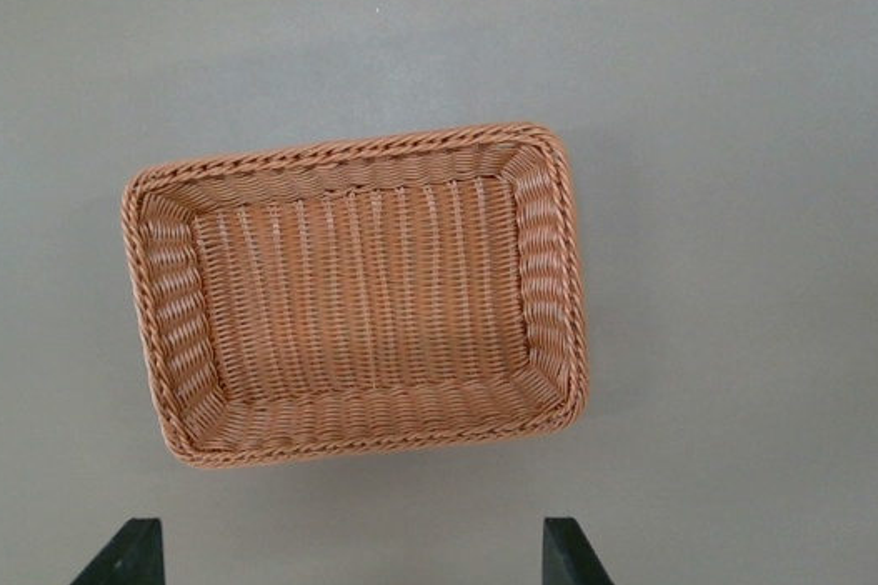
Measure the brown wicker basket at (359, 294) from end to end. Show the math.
Real span ≈ 34.1 cm
Edges: (140, 321), (579, 272)
Span in pixels = √((579 − 140)² + (321 − 272)²) = 442 px
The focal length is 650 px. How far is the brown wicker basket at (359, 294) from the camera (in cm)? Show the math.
Depth = focal length × real span ÷ span in pixels = 650 × 34.1 ÷ 442 = 50.1 cm
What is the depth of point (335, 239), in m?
0.550
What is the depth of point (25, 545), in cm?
59.3
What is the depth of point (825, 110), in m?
0.536
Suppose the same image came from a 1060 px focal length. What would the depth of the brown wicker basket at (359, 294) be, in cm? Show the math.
Depth = focal length × real span ÷ span in pixels = 1060 × 34.1 ÷ 442 = 81.8 cm
